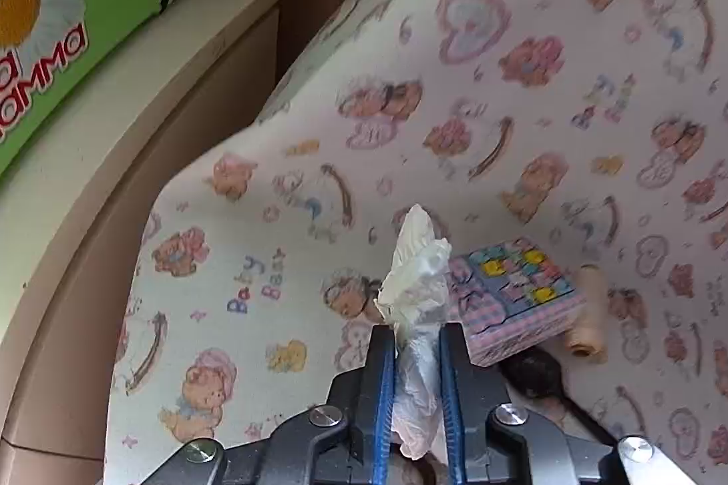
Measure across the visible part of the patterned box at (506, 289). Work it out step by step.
Physical span: about 5.3 cm
Edge pixels: (487, 247), (532, 345)
Span in the image = sqrt((532 - 487)^2 + (345 - 247)^2) = 108 px
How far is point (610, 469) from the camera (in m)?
0.065
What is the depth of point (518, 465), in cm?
6.9
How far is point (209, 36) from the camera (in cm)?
25.2
